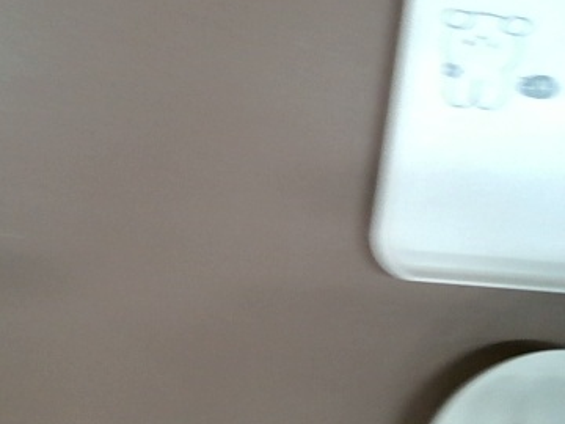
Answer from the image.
Input: Is the camera more than 250 millimeters away from the point at x=518, y=192?
Output: Yes.
Input: Find the distance between the point at x=473, y=66 and the camera.
Output: 430 millimeters.
Input: Tell me the distance from the viewpoint to the point at x=496, y=115.
Output: 439 millimeters.
Input: what is distance of the point at x=492, y=391 to the camera
Output: 459 millimeters.
Input: How far from the point at x=278, y=148 is the point at x=479, y=170?
Output: 143 millimeters.
Input: How much is the distance from the point at x=474, y=88 to the point at x=473, y=66?
Output: 15 millimeters.
Input: What is the distance between the camera and the point at x=278, y=148?
Output: 420 millimeters.
